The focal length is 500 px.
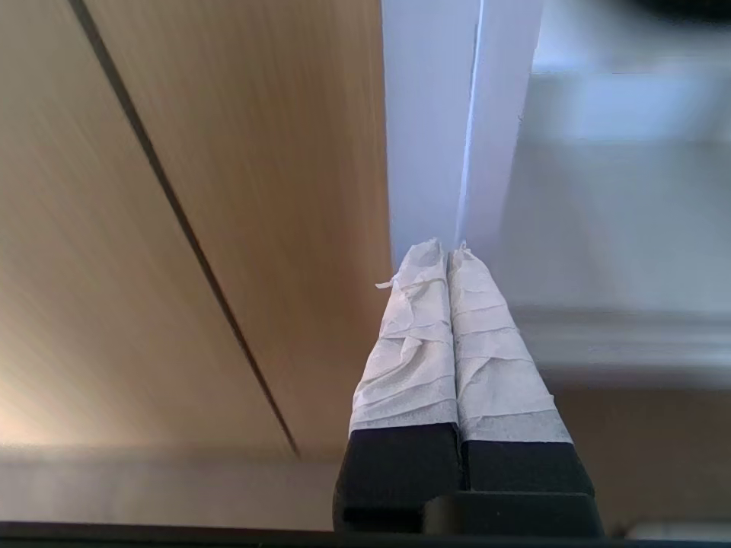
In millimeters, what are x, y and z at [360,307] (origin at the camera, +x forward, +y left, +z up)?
(457, 3, -31)

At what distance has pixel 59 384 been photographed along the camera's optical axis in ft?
1.98

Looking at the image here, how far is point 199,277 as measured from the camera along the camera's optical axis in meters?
0.43

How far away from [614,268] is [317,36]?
79.1 cm

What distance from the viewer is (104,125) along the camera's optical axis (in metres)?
0.31

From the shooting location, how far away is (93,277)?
1.420 feet

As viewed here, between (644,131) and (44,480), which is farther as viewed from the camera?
(644,131)

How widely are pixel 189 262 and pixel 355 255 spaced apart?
0.446 ft

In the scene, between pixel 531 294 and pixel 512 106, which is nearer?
pixel 512 106

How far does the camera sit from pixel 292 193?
35.1cm

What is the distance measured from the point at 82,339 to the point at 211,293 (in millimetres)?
175

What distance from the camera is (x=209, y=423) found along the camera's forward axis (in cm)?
68.0

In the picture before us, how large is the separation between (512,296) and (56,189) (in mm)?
690

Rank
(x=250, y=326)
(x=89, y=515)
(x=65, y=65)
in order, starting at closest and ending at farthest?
(x=65, y=65) → (x=250, y=326) → (x=89, y=515)

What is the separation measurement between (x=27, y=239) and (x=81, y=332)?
0.449 feet

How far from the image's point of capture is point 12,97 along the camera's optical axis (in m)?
0.30

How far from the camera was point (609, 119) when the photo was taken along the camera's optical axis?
1.08 meters

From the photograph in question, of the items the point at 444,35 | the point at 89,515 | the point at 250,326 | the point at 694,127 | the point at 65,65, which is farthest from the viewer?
the point at 694,127

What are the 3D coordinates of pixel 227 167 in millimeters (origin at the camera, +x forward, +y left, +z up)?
(334, 91, 71)

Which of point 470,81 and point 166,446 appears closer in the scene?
point 470,81

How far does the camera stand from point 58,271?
42.7 cm

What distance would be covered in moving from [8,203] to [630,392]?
86.4cm

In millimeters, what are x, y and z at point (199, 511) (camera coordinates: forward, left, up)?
(735, 243, -351)
